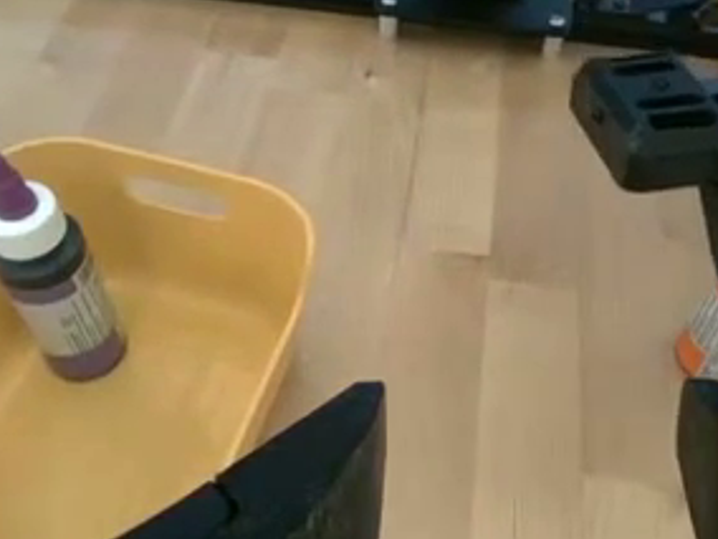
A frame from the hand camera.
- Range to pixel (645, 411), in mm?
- 366 millimeters
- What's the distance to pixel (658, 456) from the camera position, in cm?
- 35.2 centimeters
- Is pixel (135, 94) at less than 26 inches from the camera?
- yes
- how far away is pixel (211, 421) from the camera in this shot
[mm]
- 361 millimeters
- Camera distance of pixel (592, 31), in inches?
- 20.7 inches
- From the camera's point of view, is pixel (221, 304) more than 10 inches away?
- yes
